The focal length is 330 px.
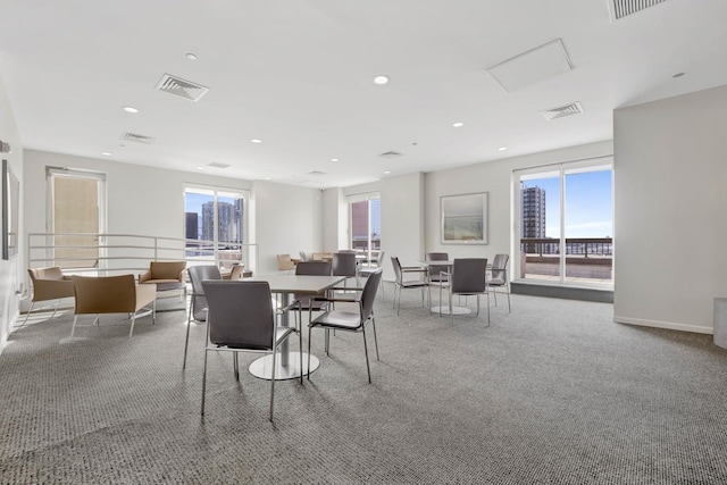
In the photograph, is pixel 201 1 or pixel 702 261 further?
pixel 702 261

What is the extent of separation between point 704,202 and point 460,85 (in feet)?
10.3

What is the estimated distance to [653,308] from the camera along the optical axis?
4102mm

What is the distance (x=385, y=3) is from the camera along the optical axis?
2320 mm

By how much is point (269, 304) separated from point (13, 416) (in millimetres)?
1789

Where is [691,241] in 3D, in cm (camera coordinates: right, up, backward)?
(383, 1, -386)

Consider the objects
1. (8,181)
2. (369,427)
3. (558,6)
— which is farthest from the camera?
(8,181)

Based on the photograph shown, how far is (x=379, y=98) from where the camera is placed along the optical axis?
3840mm

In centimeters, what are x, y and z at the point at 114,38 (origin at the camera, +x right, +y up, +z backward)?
(-201, 165, -267)

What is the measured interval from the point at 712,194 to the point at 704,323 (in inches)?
57.9

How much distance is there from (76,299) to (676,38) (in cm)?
620

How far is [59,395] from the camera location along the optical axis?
2.34m

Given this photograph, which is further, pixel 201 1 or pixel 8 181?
pixel 8 181

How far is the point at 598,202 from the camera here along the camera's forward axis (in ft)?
19.8

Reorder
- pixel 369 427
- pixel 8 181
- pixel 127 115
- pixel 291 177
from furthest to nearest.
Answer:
pixel 291 177, pixel 127 115, pixel 8 181, pixel 369 427

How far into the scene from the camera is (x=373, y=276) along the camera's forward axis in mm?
2627

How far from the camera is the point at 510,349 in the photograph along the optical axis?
3299mm

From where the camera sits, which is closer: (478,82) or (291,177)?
(478,82)

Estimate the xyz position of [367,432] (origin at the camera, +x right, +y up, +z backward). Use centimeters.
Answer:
(2, -109, -189)

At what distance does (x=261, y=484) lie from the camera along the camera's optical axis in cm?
148

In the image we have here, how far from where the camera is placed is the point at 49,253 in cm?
621

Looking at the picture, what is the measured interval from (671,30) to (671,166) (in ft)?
6.54

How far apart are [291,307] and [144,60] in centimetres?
261
